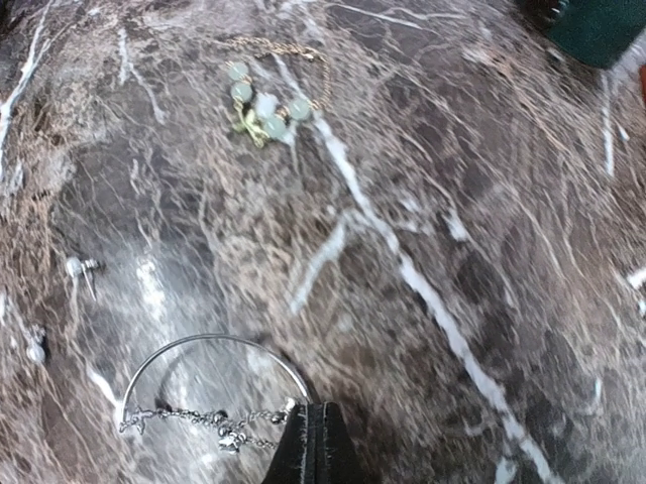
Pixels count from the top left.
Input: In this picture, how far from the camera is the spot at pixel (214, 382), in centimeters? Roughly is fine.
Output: ~10 cm
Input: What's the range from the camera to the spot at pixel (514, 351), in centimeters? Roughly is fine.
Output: ~11 cm
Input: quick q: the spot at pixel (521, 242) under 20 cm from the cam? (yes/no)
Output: Yes
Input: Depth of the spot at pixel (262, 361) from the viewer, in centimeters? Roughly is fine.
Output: ~10 cm
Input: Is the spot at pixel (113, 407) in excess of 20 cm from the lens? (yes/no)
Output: No
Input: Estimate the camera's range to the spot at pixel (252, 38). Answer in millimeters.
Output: ~140 mm
